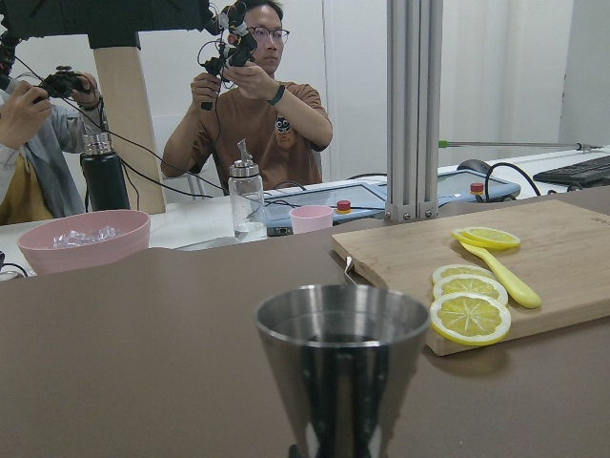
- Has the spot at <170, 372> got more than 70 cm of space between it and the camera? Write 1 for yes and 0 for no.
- 0
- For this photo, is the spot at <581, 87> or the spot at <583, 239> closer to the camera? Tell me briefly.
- The spot at <583, 239> is nearer the lens.
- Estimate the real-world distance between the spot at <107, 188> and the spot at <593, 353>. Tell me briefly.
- About 83.1 cm apart.
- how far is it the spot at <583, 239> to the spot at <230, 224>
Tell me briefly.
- About 70.9 cm apart.
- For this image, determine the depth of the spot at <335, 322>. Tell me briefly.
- Maybe 19.8 cm.
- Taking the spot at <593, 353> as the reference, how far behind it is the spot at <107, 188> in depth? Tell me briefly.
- Around 55.5 cm, I think.
